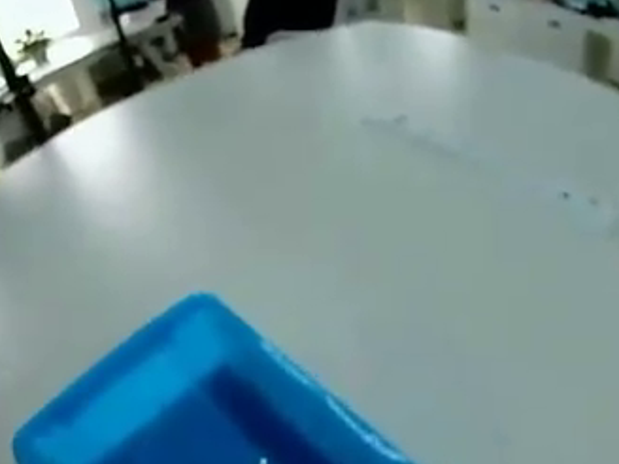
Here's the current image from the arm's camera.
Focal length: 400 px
<question>depth of the spot at (134,119) relative to the spot at (376,314), how much more
[A] 34 cm
[B] 18 cm</question>
<answer>A</answer>
<question>Say which is more distant from the camera: the spot at (531,304) or the spot at (178,70).
[A] the spot at (531,304)
[B] the spot at (178,70)</question>
<answer>B</answer>
<question>Along the viewing direction, how far away is the spot at (574,208)?
[A] 31 cm
[B] 57 cm</question>
<answer>A</answer>
<question>How distant is the spot at (178,70) from the spot at (236,346)?
[A] 417 cm
[B] 248 cm</question>
<answer>B</answer>
<question>What's the depth to the spot at (236,346)?
[A] 10 cm
[B] 33 cm
[C] 18 cm</question>
<answer>C</answer>
<question>Find the distance between the spot at (31,49) and the camera.
[A] 210 cm
[B] 394 cm</question>
<answer>A</answer>
<question>How much is the distance from the spot at (531,304) to the spot at (134,119)?
[A] 15 cm
[B] 58 cm
[C] 37 cm
[D] 23 cm</question>
<answer>B</answer>
